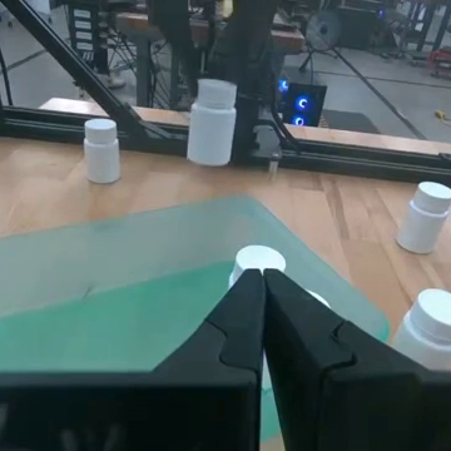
What is the maximum extent of the plain white bottle at (212,119)? (Unit: centimeters) 7.2
Teleop here, how wide is the plain white bottle at (212,119) so I can set the jaws? (Unit: centimeters) 3.8
Estimate how far from the lens the plain white bottle at (212,119) is. (Unit: centimeters) 35.4
